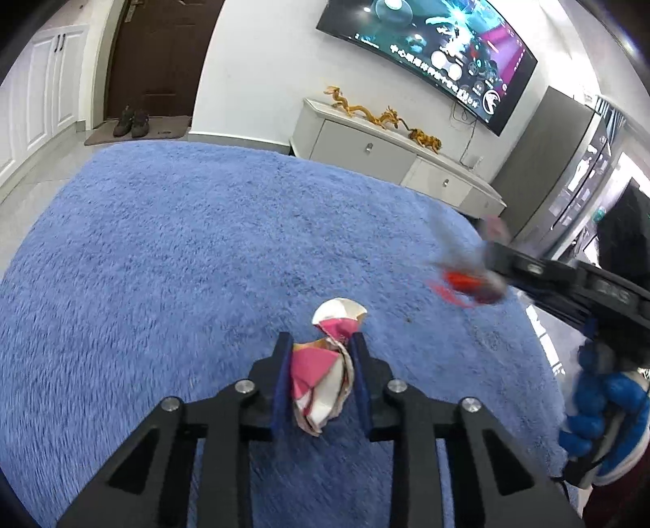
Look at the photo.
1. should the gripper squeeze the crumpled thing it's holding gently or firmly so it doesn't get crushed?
gently
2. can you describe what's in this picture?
a black gripper holds a crumpled item above a fluffy blue surface in a white-walled room, with another handheld gripper off to the right.
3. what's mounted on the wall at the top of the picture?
it's a flat-screen tv that's switched on.
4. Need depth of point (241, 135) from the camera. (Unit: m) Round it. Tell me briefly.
Looks like 1.23 metres.
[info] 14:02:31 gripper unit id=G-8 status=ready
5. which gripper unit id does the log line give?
the log gives the unit id as G-8.
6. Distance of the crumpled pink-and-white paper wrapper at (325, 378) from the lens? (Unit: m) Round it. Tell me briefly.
About 0.10 metres from the camera.
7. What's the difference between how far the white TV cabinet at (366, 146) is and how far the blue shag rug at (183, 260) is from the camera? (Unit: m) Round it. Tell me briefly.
About 1.00 metres further away.
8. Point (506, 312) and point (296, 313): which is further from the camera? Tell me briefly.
Point (506, 312) is more distant.
